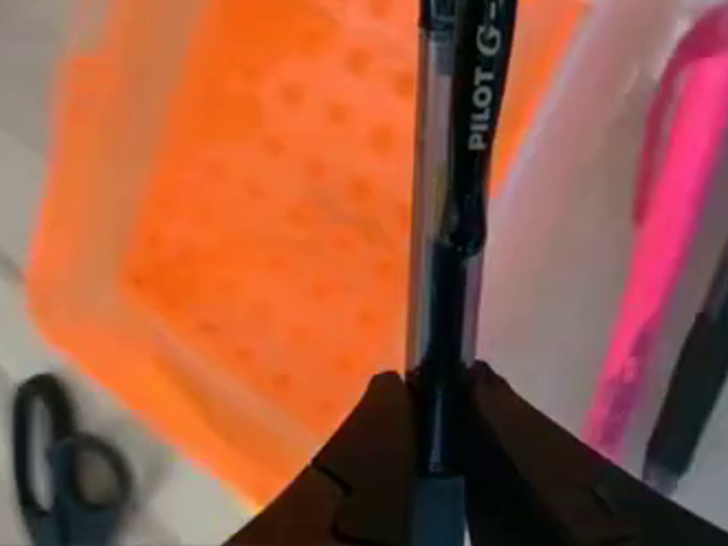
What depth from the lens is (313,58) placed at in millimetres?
207

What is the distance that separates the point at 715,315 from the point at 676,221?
0.93 inches

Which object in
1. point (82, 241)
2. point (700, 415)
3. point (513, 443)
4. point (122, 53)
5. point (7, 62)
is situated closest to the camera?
point (513, 443)

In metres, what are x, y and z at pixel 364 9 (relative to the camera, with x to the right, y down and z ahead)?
(0.000, -0.073, 0.198)

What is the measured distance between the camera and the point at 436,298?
0.10 m

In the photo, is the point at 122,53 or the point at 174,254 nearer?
the point at 122,53

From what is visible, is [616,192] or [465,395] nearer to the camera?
[465,395]

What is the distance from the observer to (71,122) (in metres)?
0.22

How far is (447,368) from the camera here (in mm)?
97

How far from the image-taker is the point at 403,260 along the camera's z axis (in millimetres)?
204

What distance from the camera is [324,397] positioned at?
8.75 inches

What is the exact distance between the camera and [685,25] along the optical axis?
164 millimetres

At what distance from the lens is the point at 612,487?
0.227 ft

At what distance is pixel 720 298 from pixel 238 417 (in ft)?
0.48

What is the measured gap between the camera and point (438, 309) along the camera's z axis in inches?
3.74

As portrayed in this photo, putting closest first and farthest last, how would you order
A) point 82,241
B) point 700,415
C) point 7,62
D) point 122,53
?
point 700,415 < point 122,53 < point 82,241 < point 7,62

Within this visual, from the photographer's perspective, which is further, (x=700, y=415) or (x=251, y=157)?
(x=251, y=157)

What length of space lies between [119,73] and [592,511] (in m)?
0.20

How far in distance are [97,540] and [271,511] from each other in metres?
0.25

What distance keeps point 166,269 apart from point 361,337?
0.251 ft

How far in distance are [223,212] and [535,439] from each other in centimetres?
16.7

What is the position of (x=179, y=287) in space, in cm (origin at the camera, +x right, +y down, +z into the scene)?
(-6.3, 0.5, 24.2)

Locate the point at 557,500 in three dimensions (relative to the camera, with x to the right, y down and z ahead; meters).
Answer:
(0.018, 0.021, 0.067)
